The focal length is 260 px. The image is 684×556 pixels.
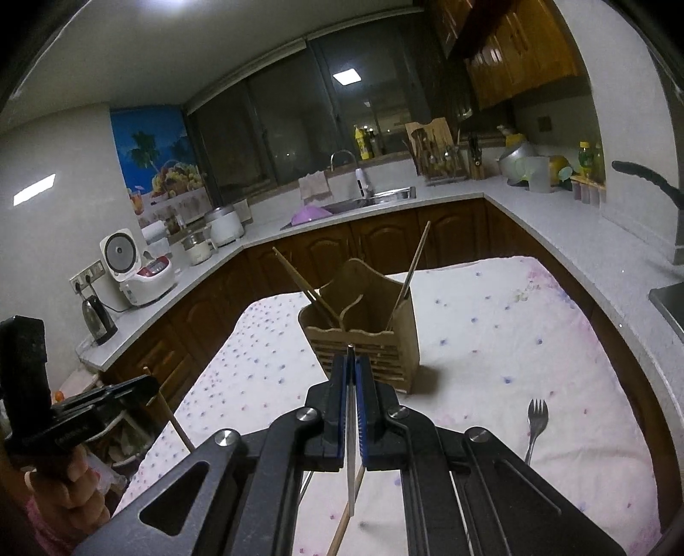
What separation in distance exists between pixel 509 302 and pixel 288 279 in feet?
4.451

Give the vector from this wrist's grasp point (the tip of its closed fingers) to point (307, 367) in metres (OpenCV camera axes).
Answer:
(-0.074, 0.098, 0.339)

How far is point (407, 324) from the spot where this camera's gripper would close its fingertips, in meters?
0.213

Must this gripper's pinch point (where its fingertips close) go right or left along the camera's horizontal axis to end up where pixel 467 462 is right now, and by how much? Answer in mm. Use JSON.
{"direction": "right", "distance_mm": 30}

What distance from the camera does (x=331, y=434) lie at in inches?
2.75

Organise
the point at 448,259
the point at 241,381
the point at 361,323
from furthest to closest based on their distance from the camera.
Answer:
the point at 448,259
the point at 241,381
the point at 361,323

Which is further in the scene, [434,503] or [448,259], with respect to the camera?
[448,259]

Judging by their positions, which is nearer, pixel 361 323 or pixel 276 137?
pixel 361 323

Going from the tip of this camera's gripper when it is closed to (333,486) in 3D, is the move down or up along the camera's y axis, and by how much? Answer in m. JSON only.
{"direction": "down", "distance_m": 0.195}

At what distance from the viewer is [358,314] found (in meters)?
0.358

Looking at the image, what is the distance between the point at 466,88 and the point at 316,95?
1.125 meters

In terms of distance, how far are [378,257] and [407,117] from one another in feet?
3.628

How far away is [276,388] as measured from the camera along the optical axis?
43.7cm

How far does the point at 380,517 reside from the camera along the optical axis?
0.675 ft

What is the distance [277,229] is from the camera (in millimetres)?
1585

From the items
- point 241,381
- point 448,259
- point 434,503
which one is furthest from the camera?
point 448,259

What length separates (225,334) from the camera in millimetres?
1348

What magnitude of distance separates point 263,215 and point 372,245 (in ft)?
3.656

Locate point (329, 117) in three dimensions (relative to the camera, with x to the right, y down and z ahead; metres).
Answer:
(-0.133, -1.335, 1.670)

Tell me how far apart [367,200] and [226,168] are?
4.630 feet

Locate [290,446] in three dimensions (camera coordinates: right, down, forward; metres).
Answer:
(-0.015, 0.041, 0.061)

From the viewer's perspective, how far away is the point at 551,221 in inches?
22.87

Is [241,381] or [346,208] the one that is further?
[346,208]

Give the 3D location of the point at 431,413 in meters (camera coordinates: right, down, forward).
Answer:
(0.111, 0.159, 0.312)

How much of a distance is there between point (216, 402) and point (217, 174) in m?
2.302

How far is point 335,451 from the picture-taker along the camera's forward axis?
64 millimetres

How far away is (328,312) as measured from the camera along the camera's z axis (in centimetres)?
40.0
